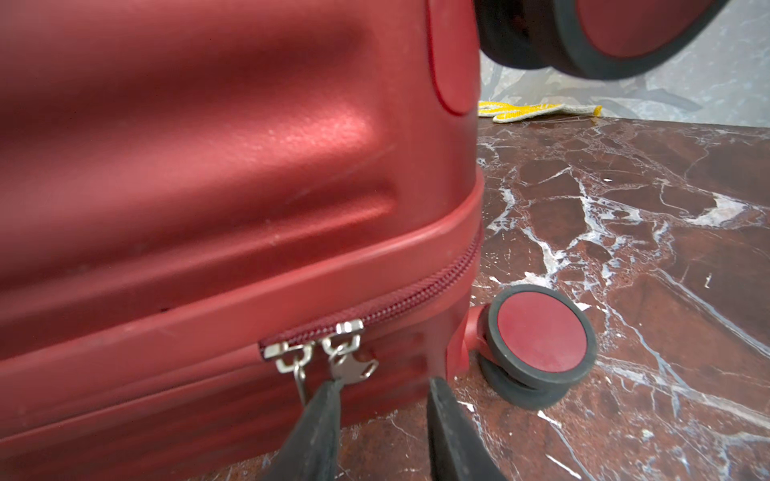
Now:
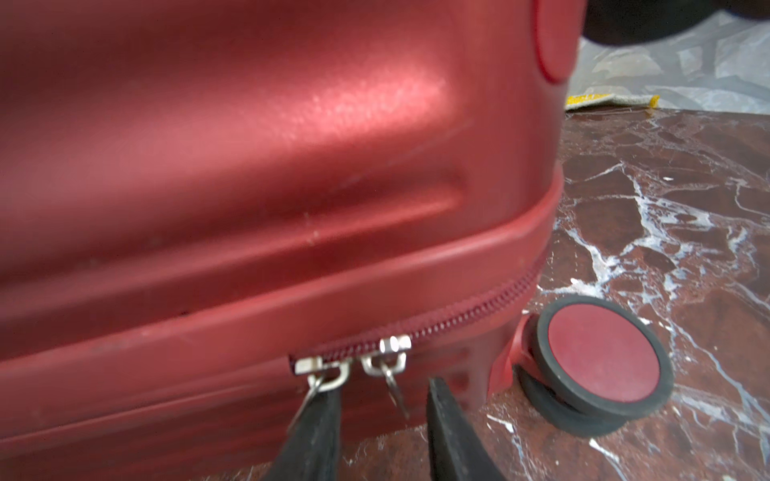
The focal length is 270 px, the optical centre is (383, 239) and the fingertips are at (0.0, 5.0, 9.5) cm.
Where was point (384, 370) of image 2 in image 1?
[340, 349]
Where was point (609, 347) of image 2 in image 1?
[547, 327]
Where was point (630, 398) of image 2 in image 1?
[563, 368]
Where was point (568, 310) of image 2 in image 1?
[514, 298]
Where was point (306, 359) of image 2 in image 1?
[274, 345]
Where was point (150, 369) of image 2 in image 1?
[129, 364]
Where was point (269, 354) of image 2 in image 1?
[241, 342]
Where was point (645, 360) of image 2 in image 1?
[575, 335]
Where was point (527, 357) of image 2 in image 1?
[483, 342]
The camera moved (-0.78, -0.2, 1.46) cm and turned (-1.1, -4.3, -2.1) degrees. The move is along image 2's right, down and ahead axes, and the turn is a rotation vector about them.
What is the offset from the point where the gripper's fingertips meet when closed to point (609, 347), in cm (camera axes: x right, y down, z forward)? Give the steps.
Same point in image 1: (547, 327)
Lens distortion: small
With the camera's turn undone = (547, 327) rotated by (1.1, 4.3, 2.1) degrees = (571, 332)
Parallax in x = 571 - 609 = -38 px
Pixels from centre = 571 - 383 = 188 px
Depth = (focal length * move right - pixels from centre * move ahead) / parallax = (270 * (-0.78) - 188 * 1.46) / (-38) = (-210.6 - 274.48) / (-38) = -485.08 / (-38) = 12.8 cm
Right of the camera: about 10.7 cm
Down from the camera: about 4.8 cm
From the fingertips = (right, down, depth) - fingertips = (10.7, 4.8, 12.8) - (0.0, 5.0, 9.5) = (10.7, -0.2, 3.3) cm
Would the fingertips close on that exact spot? no
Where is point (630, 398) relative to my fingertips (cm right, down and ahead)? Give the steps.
Same point in image 1: (563, 368)
Lens distortion: small
With the camera's turn undone = (563, 368) rotated by (1.1, 4.3, 2.1) degrees = (587, 376)
Parallax in x = 587 - 630 = -43 px
Pixels from centre = 587 - 383 = 204 px
Depth = (focal length * move right - pixels from centre * move ahead) / parallax = (270 * (-0.78) - 204 * 1.46) / (-43) = (-210.6 - 297.84) / (-43) = -508.44 / (-43) = 11.8 cm
Right of the camera: about 10.8 cm
Down from the camera: about 6.5 cm
From the fingertips = (right, down, depth) - fingertips = (10.8, 6.5, 11.8) - (0.0, 5.0, 9.5) = (10.8, 1.5, 2.3) cm
Would the fingertips close on that exact spot? no
